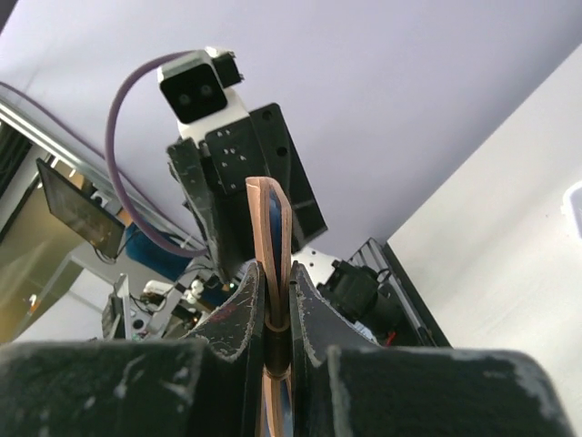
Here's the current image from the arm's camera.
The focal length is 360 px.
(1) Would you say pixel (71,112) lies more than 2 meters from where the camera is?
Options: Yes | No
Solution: No
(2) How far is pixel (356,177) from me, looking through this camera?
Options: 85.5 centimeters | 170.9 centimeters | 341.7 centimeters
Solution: 85.5 centimeters
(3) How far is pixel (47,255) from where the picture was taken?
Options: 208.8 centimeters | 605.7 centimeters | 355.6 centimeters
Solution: 355.6 centimeters
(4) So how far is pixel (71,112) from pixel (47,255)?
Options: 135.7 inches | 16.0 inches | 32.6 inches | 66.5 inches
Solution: 135.7 inches
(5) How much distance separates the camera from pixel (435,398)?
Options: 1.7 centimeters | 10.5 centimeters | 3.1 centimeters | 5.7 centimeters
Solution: 3.1 centimeters
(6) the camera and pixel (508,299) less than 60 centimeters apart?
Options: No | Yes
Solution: Yes
